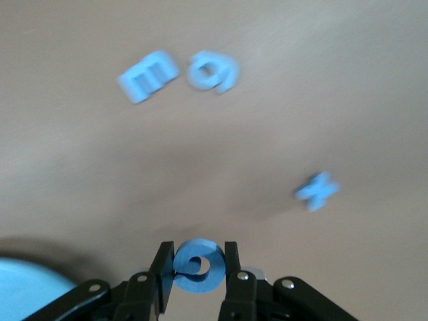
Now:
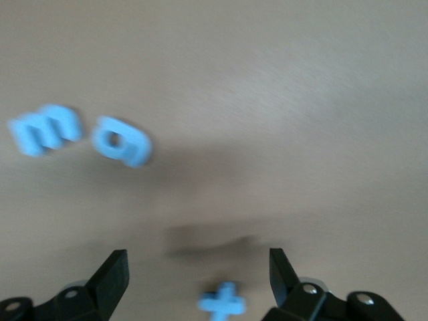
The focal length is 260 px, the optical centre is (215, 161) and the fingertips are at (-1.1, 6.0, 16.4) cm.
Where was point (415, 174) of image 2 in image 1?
out of view
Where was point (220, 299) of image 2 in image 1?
[316, 184]
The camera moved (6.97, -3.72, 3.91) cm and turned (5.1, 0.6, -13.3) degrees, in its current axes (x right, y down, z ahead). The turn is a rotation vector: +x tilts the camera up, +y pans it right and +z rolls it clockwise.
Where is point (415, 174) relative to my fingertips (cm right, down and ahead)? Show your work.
In image 1: out of view, so can't triangulate
Estimated depth: about 17.0 cm
Right of the camera: about 13.3 cm
Down from the camera: about 0.8 cm
Offset = (right, down, depth) - fingertips = (13.3, 0.8, 17.0) - (-1.1, 6.0, 16.4) = (14.4, -5.2, 0.6) cm
Between the fingers? no
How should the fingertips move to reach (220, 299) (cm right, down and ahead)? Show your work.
In image 1: (316, 184)
Lens distortion: small
Corrected for the turn = (316, 184) rotated by (-5.1, -0.6, 13.3) degrees = (304, 230)
Shift in x = 304 - 220 = 84 px
Pixels from centre = 304 - 215 = 89 px
Depth = (focal length * move right - pixels from centre * move ahead) / shift = (260 * 6.97 - 89 * 3.91) / 84 = (1812.2 - 347.99) / 84 = 1464.21 / 84 = 17.4 cm
Right of the camera: about 0.3 cm
Down from the camera: about 9.4 cm
Offset = (right, down, depth) - fingertips = (0.3, 9.4, 17.4) - (-1.1, 6.0, 16.4) = (1.4, 3.4, 1.0) cm
Between the fingers? no
